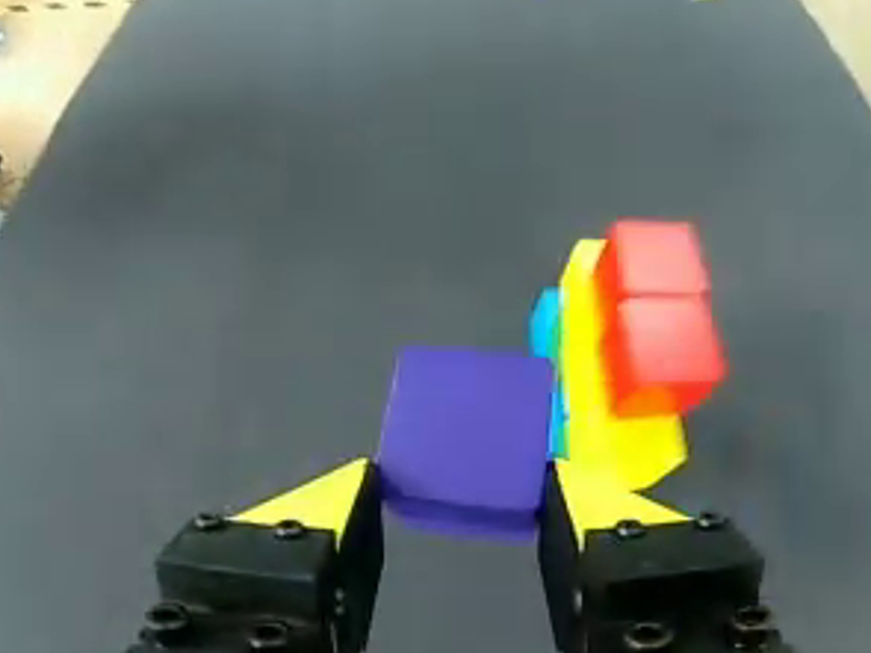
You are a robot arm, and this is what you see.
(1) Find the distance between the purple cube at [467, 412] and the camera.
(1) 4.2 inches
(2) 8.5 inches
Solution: 1
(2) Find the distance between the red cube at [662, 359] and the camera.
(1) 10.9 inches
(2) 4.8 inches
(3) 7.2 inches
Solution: 3
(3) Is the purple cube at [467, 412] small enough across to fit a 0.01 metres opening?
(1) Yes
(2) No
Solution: 2
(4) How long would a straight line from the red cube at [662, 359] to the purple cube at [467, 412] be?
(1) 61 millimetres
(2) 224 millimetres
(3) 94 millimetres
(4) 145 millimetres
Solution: 3
